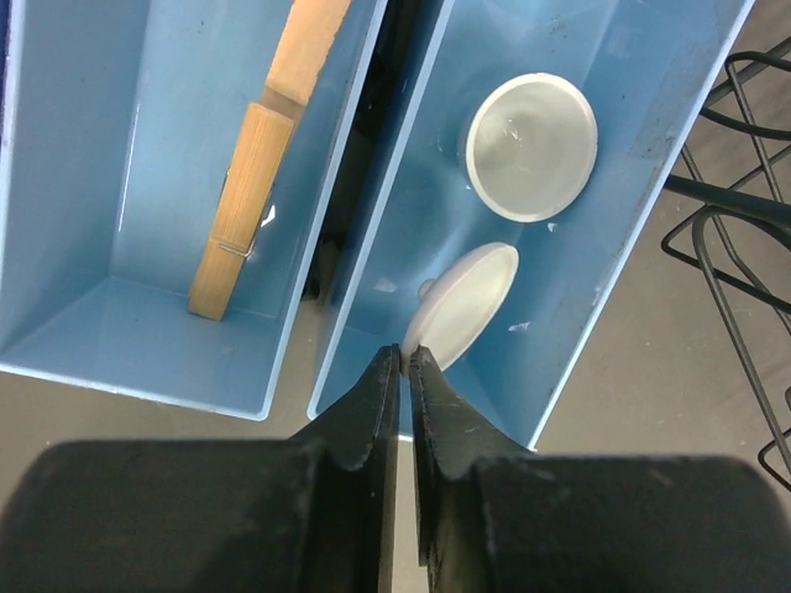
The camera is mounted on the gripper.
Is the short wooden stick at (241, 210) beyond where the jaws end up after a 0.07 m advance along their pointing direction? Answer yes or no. No
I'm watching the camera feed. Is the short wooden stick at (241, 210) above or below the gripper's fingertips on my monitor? Above
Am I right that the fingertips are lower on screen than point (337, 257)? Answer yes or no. Yes
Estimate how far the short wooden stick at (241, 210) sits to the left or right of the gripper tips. Left: 0.051 m
